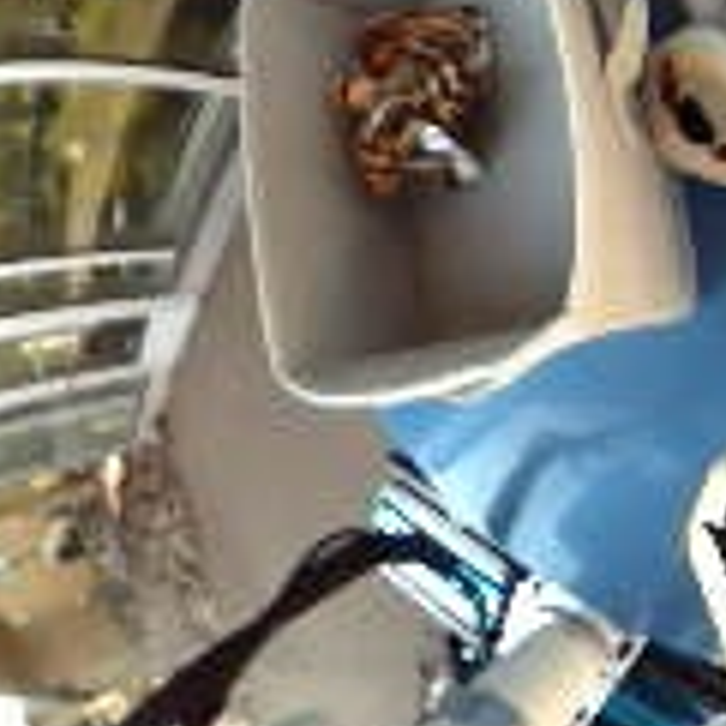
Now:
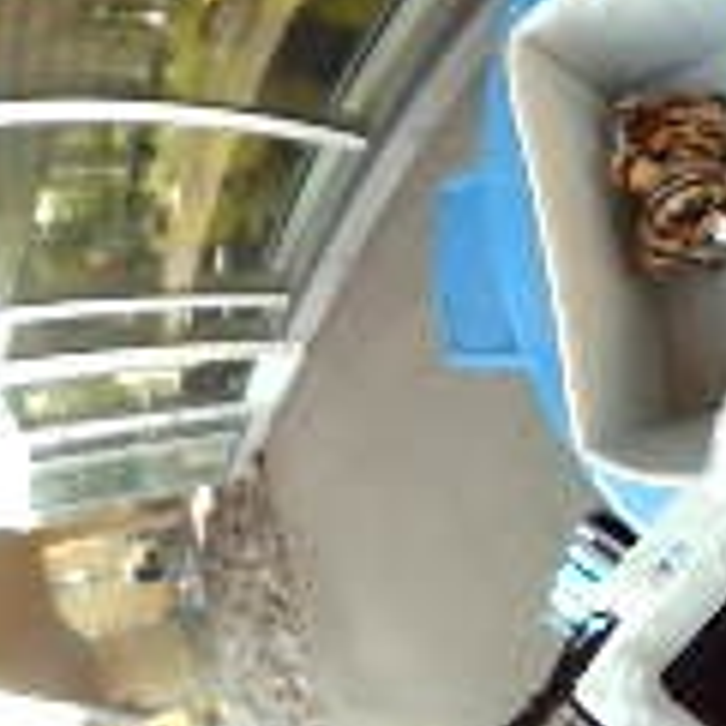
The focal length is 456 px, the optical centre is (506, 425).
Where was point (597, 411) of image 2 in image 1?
[297, 334]
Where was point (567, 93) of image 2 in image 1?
[300, 17]
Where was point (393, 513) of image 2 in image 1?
[289, 469]
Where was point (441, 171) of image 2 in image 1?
hidden
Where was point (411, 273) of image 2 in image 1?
hidden
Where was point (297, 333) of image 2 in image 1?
[189, 285]
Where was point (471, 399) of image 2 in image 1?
hidden
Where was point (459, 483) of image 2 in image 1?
[347, 436]
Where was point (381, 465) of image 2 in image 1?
[275, 421]
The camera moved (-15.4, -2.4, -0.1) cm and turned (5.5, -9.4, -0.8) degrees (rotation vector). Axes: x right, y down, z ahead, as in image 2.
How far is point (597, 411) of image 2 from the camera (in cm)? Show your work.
Same point in image 1: (297, 334)
Lens distortion: too large to triangulate
Estimated depth: about 31.5 cm
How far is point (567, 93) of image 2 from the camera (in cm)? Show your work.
Same point in image 1: (300, 17)
Lens distortion: too large to triangulate
Estimated depth: about 32.2 cm
